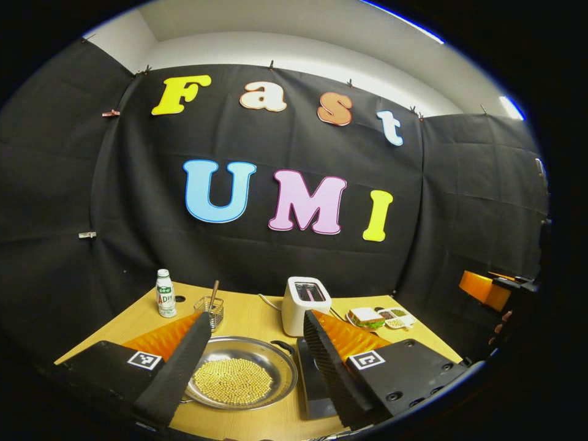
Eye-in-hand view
is the camera less than 1100 mm away from the spot at <204, 195>
Yes or no? Answer: yes
The spot at <255, 196> is less than 400 mm from camera, true? Yes or no? Answer: no
Does the spot at <143, 291> lie beyond 360 mm of the camera? Yes or no? Answer: yes
What's the distance between the spot at <143, 291> and the spot at <204, 195>, in millimeters? Roughly is fine. Answer: 709
What depth does the camera see the spot at <381, 113> at, in millimeters? Roughly is fine. Answer: 967
Find the distance between the spot at <237, 106> and the camera. (Unit: millimeters) Roughly is fine. Answer: 815
Report the depth value at the spot at <249, 172>. (Unit: millimeters) Roughly is fine. Answer: 867
